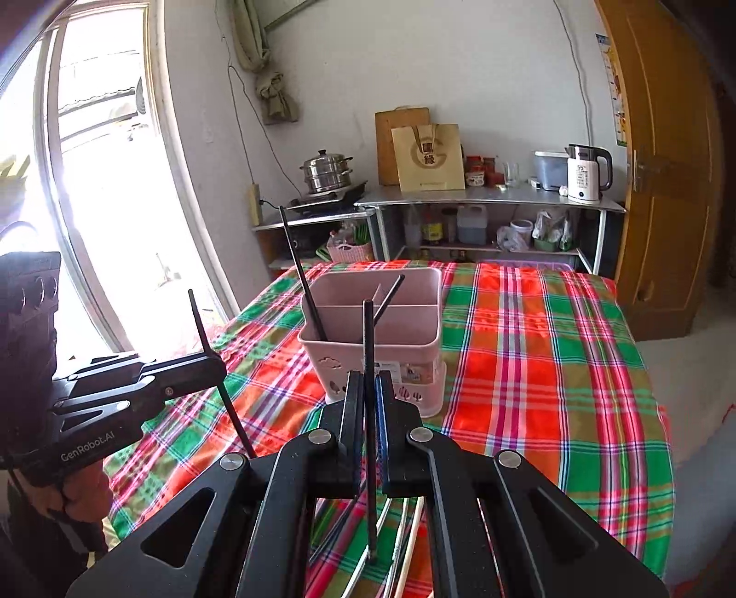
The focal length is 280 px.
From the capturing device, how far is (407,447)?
0.076 metres

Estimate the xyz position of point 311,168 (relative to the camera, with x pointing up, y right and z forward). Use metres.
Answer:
(0.722, -0.280, 1.315)

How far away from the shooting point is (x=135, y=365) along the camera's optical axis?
0.464 ft

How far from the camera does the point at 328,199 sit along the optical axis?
1271 millimetres

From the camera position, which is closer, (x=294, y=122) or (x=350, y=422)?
(x=350, y=422)

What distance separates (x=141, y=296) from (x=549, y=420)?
13.343 feet

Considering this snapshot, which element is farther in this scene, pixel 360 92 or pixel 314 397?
pixel 360 92

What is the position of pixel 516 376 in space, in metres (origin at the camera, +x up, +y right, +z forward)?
(-0.085, 0.192, 0.317)

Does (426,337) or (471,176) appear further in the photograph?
(471,176)

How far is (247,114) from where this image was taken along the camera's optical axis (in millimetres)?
1237

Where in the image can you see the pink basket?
(377, 349)

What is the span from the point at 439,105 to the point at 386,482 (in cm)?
163.0

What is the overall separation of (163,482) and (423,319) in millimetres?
403

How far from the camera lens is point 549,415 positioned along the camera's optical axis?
256 mm

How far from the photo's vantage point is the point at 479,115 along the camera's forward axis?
1.133 meters

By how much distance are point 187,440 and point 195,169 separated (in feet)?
4.234

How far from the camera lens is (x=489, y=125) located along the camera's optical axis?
1.141m

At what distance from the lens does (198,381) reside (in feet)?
0.449
